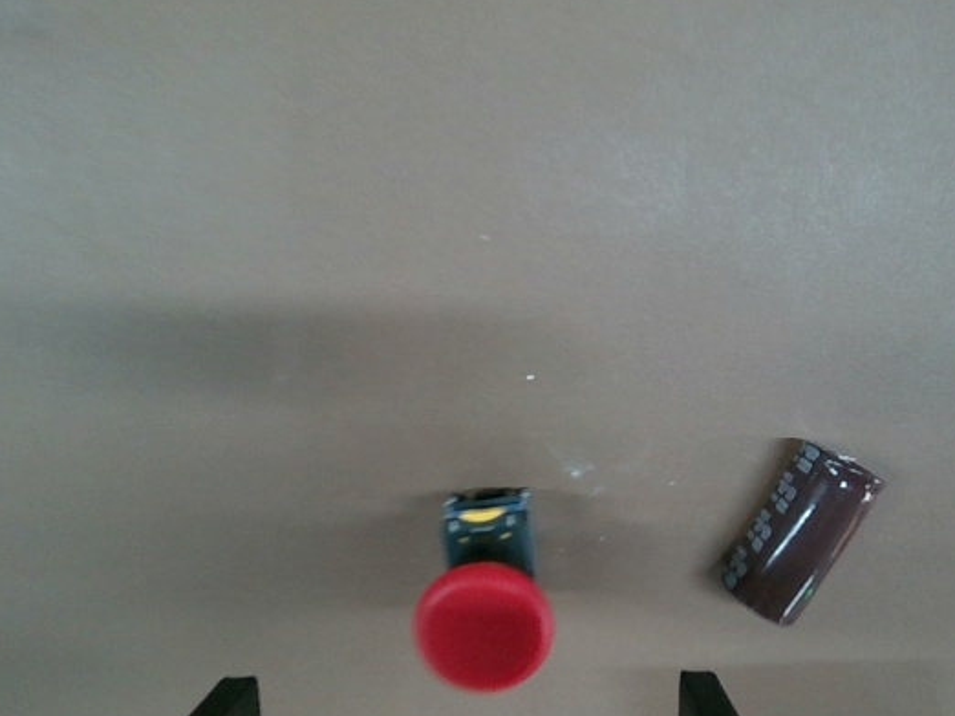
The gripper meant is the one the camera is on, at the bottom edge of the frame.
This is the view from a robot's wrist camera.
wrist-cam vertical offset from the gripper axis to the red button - up 5 millimetres
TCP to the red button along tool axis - 34 millimetres
